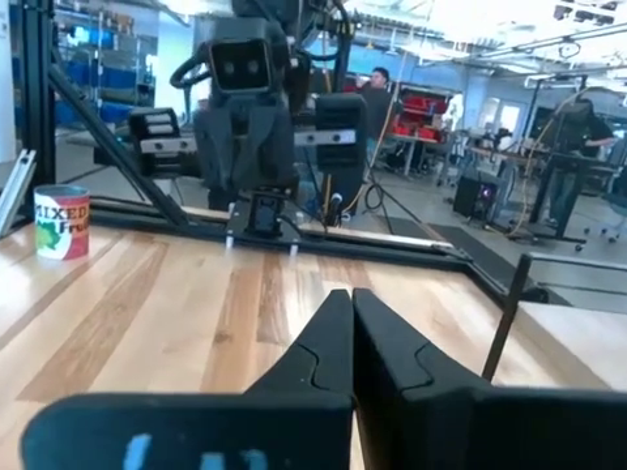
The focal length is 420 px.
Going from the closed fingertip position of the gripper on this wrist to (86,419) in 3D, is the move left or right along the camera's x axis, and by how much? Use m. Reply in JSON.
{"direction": "left", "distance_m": 0.026}

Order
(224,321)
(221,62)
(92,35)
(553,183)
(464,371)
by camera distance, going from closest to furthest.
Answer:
(464,371)
(221,62)
(224,321)
(92,35)
(553,183)

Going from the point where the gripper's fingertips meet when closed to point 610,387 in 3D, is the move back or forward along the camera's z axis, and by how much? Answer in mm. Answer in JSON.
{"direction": "forward", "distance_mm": 91}

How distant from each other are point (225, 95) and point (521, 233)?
463.3cm

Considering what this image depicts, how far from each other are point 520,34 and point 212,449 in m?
5.204

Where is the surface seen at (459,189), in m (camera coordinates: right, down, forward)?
(1.542, -0.479, 4.499)

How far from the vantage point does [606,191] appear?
434.1 centimetres

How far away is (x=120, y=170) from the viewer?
688mm

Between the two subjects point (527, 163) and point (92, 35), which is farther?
point (527, 163)

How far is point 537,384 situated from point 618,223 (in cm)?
469.7

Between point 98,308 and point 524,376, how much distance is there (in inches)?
18.44

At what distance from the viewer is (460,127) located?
4519 mm

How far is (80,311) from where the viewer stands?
448mm

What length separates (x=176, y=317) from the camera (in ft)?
1.536

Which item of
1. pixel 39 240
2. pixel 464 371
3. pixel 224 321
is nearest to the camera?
pixel 464 371

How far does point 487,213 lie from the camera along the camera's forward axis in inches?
174.67

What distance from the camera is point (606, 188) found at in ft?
14.217

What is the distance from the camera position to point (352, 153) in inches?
13.70

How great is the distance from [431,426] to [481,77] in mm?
4987

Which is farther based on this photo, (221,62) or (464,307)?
(464,307)

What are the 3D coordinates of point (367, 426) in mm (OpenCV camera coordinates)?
(10, 36, 78)

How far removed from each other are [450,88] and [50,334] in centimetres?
468.1

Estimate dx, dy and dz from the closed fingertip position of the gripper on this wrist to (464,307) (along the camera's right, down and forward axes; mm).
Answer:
(214, 88, 514)

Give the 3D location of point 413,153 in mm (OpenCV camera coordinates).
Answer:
(1080, -887, 4591)

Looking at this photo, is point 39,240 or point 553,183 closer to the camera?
point 39,240

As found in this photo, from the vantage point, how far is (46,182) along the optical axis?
0.673 m

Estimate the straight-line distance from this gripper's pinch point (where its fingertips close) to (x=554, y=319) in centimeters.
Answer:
21.3
